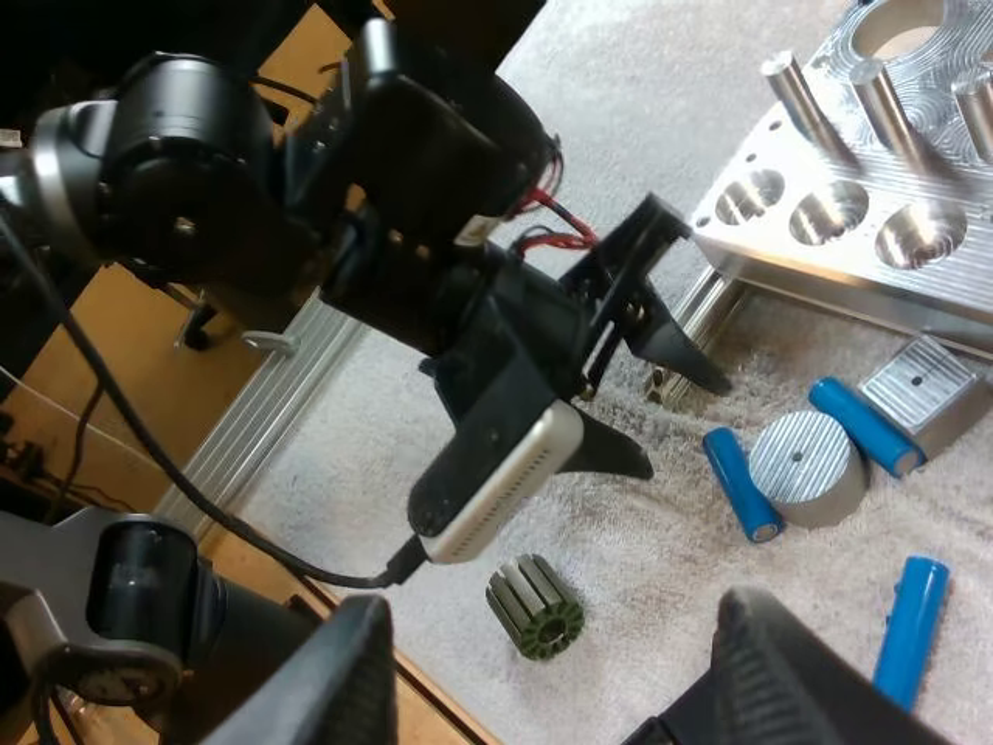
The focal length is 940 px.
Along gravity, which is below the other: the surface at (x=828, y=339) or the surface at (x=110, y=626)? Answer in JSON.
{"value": "surface at (x=828, y=339)"}
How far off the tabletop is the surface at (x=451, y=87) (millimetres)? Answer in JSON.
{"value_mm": 263}
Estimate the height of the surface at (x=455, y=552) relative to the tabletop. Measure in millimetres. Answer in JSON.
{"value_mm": 156}
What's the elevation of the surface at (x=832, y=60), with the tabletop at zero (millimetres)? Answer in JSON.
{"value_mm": 57}
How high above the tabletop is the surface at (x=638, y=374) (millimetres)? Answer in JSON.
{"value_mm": 0}
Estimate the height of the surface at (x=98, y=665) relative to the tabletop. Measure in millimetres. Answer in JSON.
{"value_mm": 143}
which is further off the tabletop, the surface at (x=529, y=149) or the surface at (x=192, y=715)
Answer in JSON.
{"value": "surface at (x=529, y=149)"}
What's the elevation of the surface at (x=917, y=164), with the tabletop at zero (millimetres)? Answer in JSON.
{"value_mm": 58}
